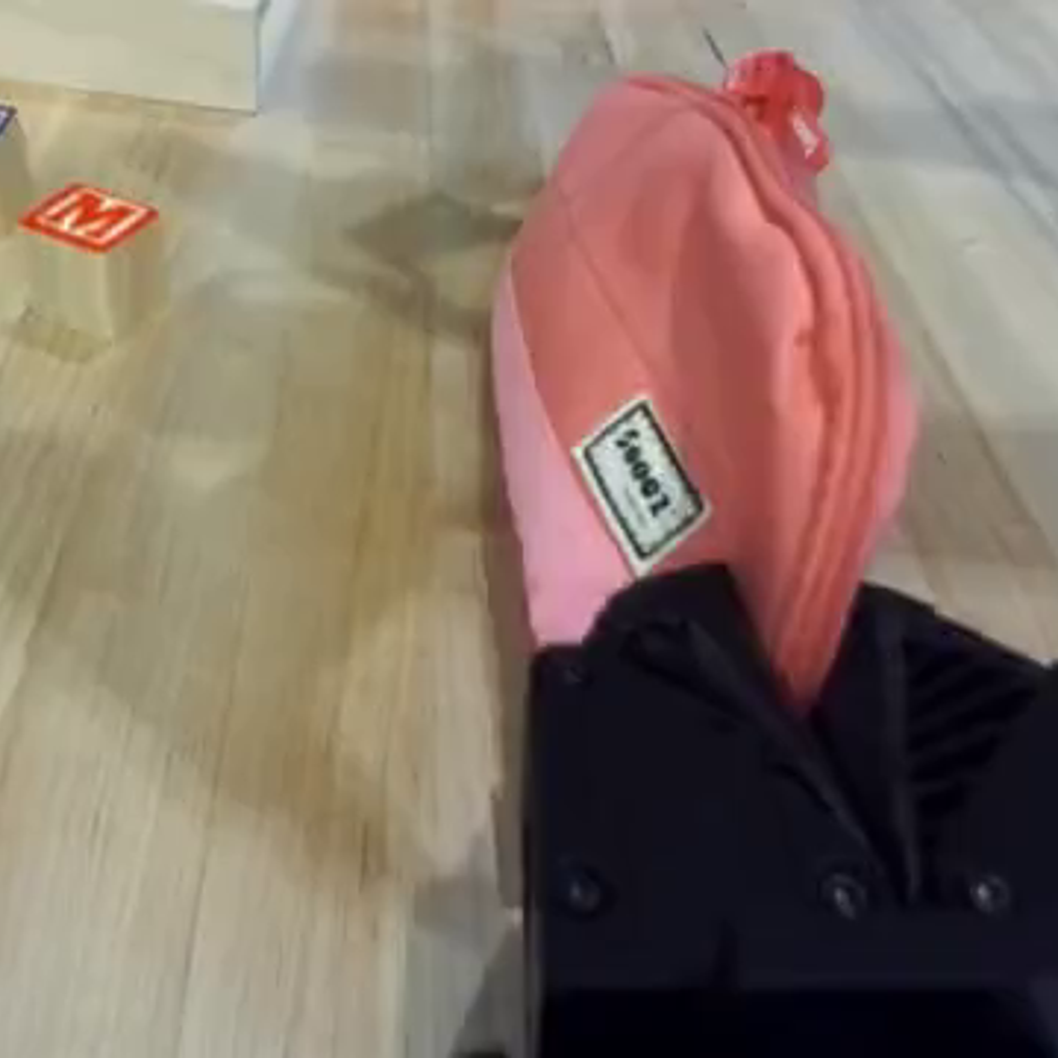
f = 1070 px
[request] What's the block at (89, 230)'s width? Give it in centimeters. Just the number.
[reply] 3.7
